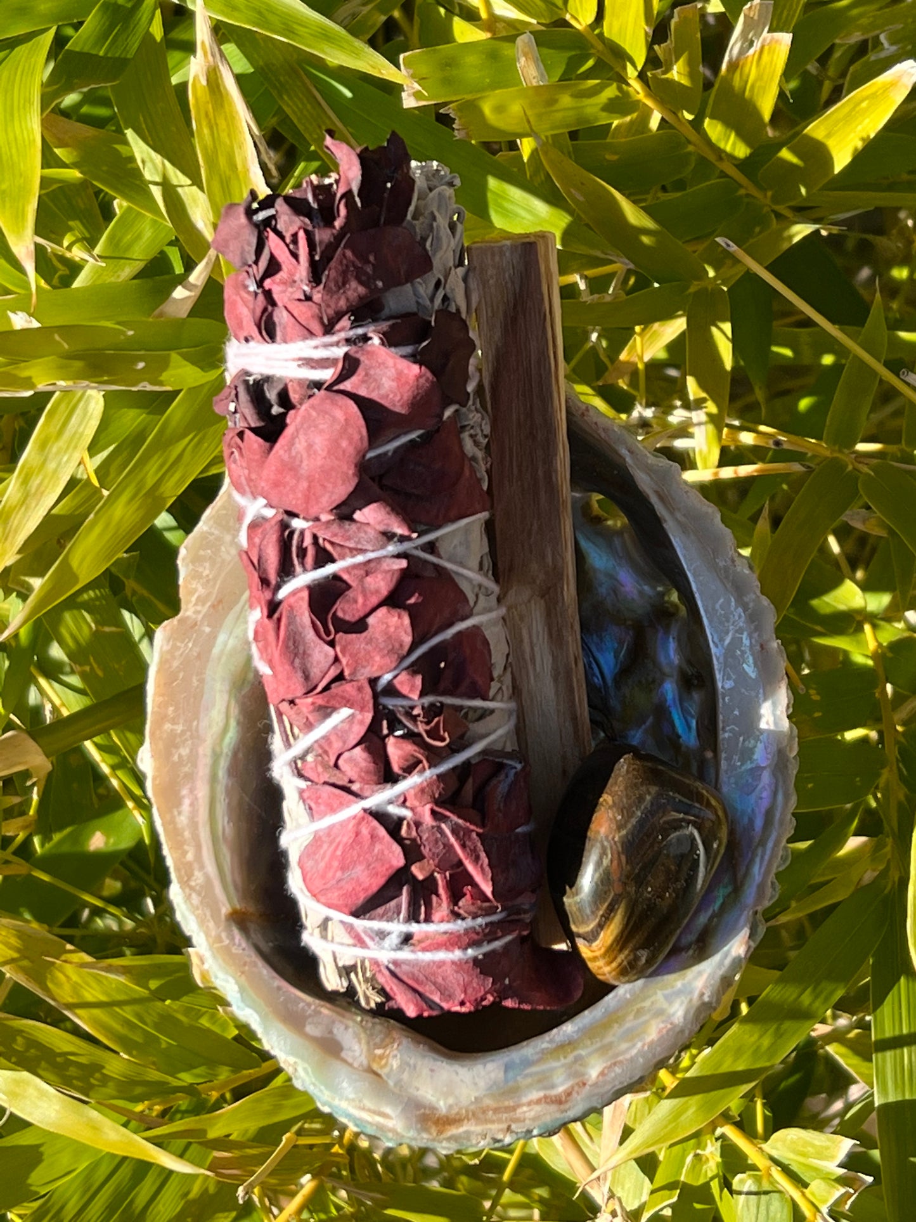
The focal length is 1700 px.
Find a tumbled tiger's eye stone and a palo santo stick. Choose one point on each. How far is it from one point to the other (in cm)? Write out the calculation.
Tumbled tiger's eye stone: at (632, 858), depth ~ 25.0 cm
Palo santo stick: at (532, 507), depth ~ 26.4 cm
Offset in the image plane ~ 5.4 cm
Depth offset = 26.4 - 25.0 = 1.4 cm
Total distance = sqrt(offset in the image plane**2 + depth offset**2) = sqrt(5.4**2 + 1.4**2) = 5.6 cm
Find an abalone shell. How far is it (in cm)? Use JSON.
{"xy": [499, 1057], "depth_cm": 25.6}
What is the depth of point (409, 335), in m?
0.231
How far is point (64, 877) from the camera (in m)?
0.369
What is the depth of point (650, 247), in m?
0.290
